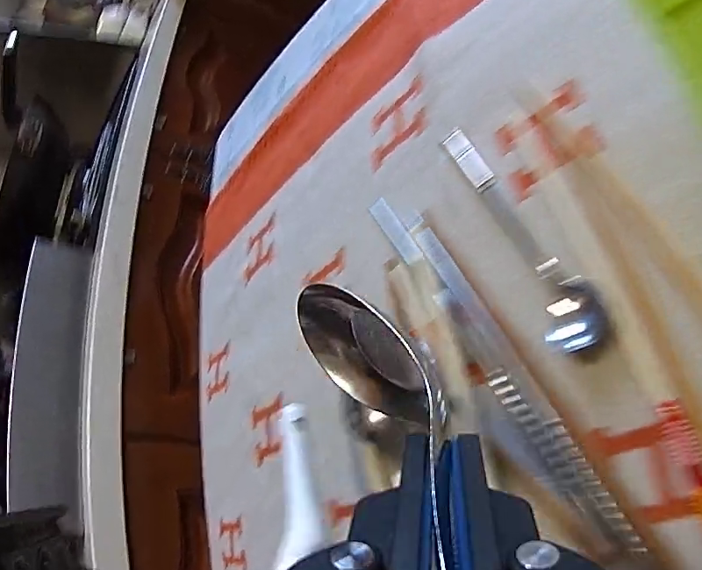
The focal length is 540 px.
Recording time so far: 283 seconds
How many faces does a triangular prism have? Five faces
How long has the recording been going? It has been recording for 283 seconds.
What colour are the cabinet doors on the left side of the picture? The cabinet doors are reddish brown.
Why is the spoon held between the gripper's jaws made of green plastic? It isn't; it's shiny silver metal.
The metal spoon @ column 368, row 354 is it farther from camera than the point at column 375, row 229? no
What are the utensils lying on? A cloth printed with letter H shapes
